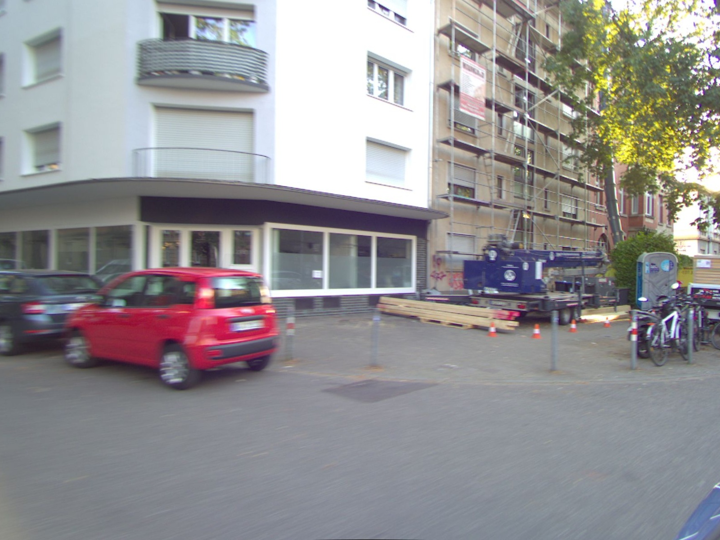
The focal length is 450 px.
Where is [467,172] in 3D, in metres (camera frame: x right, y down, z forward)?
(4.50, -3.90, 18.45)

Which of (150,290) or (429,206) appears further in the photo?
(429,206)

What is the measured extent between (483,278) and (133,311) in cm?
884

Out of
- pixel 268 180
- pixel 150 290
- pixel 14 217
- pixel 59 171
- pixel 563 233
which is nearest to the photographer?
pixel 150 290

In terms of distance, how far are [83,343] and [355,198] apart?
7.40m

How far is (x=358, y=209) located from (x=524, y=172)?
1097 centimetres

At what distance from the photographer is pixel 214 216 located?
12184mm

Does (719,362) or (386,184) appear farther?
(386,184)

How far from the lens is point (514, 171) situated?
20.4m

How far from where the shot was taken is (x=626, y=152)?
17.7 meters

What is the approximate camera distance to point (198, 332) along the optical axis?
5.68 m

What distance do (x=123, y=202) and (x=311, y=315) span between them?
5.97 m

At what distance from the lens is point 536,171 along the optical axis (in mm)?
18176

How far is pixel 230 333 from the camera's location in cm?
591

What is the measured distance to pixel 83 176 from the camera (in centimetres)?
1274

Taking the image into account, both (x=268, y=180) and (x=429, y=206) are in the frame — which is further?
(x=429, y=206)

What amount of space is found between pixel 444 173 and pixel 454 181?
0.83 meters

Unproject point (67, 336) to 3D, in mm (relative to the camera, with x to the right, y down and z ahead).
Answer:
(-4630, 1012, 7207)

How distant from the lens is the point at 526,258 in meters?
11.7

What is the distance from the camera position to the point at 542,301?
12029mm

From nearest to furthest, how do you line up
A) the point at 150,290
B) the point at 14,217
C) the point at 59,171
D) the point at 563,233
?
1. the point at 150,290
2. the point at 59,171
3. the point at 14,217
4. the point at 563,233

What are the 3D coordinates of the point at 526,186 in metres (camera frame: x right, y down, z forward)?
(7.24, -3.47, 19.16)

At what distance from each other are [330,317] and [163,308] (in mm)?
7368
